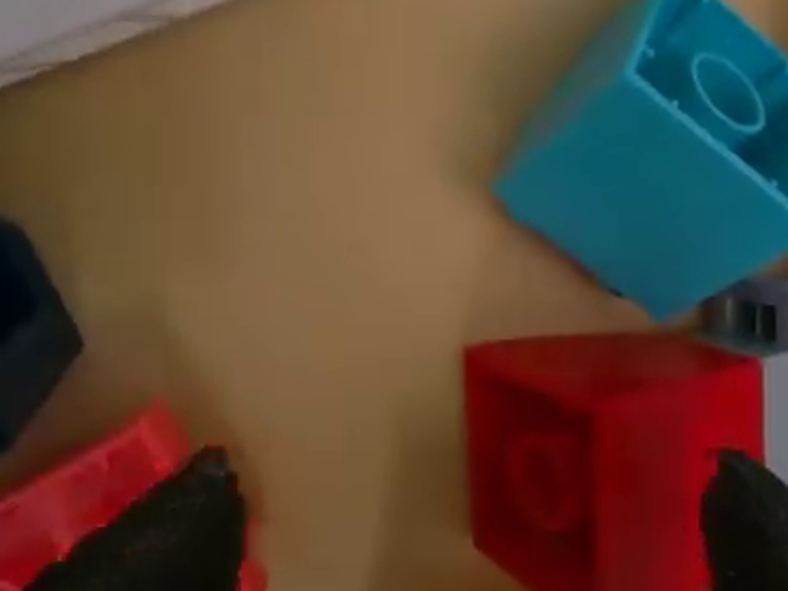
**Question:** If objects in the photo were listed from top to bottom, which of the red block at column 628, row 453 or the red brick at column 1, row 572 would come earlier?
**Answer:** The red block

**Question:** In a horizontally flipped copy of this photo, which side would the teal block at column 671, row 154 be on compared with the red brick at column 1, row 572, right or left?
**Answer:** Left

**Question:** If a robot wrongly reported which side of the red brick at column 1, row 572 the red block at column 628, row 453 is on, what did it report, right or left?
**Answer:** Left

